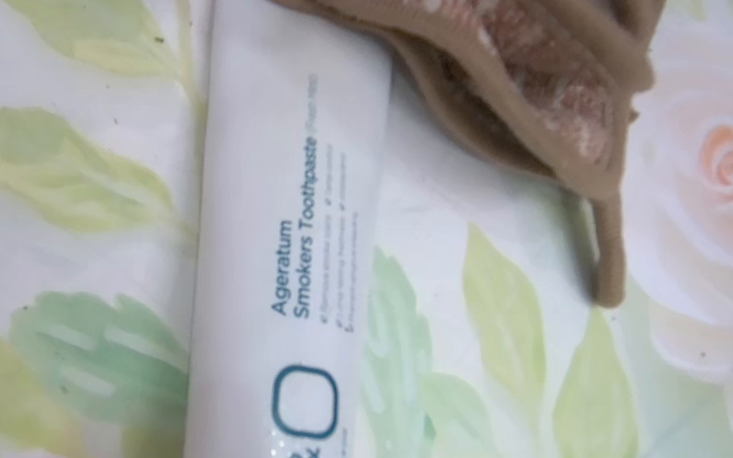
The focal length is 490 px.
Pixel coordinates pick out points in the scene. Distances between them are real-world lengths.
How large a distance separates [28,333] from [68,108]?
45mm

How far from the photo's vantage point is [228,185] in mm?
100

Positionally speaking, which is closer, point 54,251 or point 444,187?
point 54,251

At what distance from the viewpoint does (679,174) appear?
0.170m

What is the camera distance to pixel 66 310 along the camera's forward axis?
3.31 inches

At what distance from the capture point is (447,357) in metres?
0.119

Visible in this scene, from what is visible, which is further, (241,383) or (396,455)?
(396,455)

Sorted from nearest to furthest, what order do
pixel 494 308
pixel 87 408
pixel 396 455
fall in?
pixel 87 408 → pixel 396 455 → pixel 494 308

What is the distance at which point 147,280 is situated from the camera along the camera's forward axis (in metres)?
0.092

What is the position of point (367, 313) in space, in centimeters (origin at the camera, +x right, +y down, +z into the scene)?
(0.0, 1.8, 11.3)

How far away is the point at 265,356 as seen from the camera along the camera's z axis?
3.52 inches

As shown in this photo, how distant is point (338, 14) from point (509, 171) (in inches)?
2.31

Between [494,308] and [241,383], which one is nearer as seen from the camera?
[241,383]

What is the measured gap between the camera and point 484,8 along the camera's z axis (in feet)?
0.418

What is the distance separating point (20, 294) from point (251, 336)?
0.045m

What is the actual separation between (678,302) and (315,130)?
0.115 meters

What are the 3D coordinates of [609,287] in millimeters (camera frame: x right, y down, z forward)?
(62, 16, 144)

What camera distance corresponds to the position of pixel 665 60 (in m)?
0.181

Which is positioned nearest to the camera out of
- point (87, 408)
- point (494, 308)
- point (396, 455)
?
point (87, 408)

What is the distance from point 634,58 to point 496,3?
0.033 meters

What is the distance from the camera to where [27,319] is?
0.081 metres

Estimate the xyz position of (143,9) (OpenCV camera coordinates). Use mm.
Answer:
(-50, -45, 107)

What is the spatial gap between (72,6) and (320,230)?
0.070m
